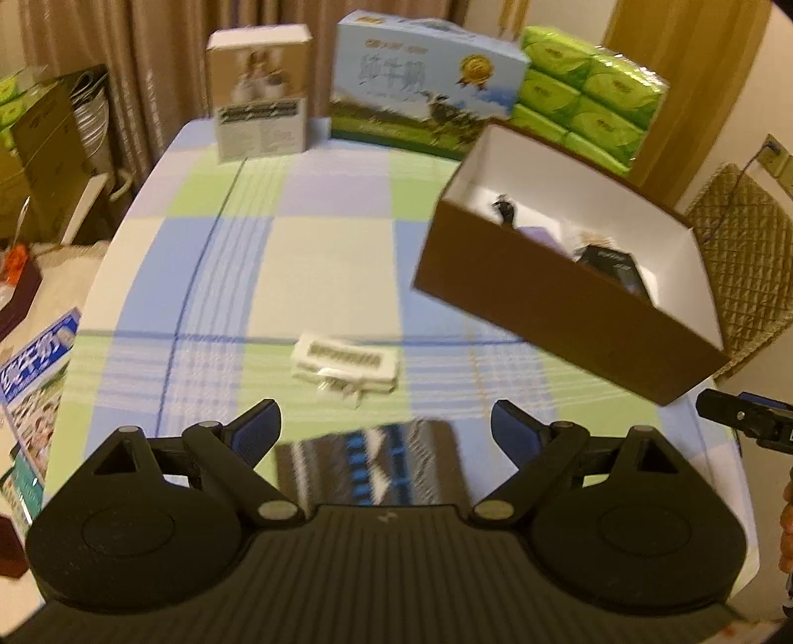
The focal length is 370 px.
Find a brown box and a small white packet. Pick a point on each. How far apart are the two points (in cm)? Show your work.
Brown box: at (554, 307), depth ≈ 31.7 cm
Small white packet: at (346, 364), depth ≈ 29.9 cm
Gap in the image plane ≈ 19.3 cm
Depth gap = 31.7 - 29.9 = 1.8 cm
Distance = √(gap in the image plane² + depth gap²) = √(19.3² + 1.8²) = 19.4 cm
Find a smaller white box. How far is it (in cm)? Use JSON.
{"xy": [260, 94], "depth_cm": 40.7}
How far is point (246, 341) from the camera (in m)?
0.322
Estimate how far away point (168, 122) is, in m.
1.175
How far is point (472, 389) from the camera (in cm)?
33.0
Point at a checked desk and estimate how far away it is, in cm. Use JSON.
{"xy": [238, 277], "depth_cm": 36.3}
